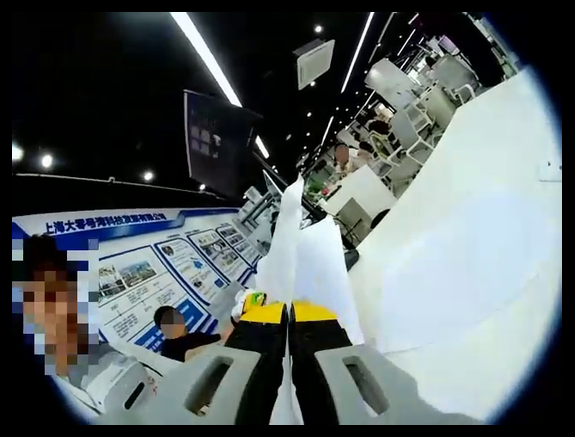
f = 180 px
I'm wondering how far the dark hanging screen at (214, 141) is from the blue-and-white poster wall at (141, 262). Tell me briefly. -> Approximately 1.57 m.
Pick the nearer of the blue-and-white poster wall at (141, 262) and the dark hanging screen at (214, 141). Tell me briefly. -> The dark hanging screen, by the look of it.
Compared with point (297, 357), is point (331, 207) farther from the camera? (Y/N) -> Y
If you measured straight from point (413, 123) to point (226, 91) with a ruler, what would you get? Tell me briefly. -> It comes to 2.15 m.
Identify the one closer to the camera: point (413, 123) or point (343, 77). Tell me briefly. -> It's point (413, 123).
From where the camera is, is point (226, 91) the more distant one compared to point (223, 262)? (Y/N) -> N
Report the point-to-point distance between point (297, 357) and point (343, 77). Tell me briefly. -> Somewhere around 5.44 m.
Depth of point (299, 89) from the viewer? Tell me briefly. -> Roughly 2.73 m.
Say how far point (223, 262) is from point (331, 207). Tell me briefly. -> Best guess: 1.96 m.
